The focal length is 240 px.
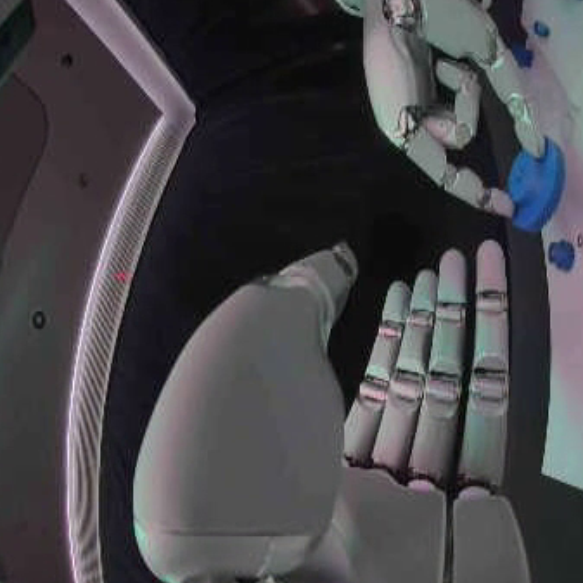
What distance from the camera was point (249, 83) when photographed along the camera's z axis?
3.954ft

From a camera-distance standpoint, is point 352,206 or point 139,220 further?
point 139,220

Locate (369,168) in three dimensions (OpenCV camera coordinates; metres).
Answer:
(0.229, -0.308, 0.664)

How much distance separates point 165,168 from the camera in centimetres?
125.3

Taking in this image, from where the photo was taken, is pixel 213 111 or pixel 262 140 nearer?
pixel 262 140

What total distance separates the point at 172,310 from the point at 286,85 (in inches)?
39.41

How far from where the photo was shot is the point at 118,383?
91.5cm

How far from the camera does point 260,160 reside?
0.917 meters

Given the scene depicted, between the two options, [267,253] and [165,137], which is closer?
[267,253]

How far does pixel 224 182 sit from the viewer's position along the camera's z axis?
0.975m

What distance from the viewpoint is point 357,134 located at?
73.5cm

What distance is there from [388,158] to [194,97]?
1433 millimetres

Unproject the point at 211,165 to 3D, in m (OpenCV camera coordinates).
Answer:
(-0.393, -0.496, 1.073)

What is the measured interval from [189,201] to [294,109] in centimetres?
58.0

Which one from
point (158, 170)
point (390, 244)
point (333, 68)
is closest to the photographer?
point (390, 244)

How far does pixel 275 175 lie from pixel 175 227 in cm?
52.5

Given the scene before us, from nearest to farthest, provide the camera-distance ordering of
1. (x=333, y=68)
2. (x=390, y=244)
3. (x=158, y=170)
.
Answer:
(x=390, y=244), (x=333, y=68), (x=158, y=170)

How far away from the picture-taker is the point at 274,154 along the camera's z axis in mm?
891

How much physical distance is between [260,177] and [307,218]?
0.295 metres

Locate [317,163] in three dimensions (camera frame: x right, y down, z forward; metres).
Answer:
(0.082, -0.356, 0.771)

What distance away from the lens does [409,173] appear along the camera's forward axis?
23.42 inches

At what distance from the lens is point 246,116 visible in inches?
43.09

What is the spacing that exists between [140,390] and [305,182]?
2.949ft
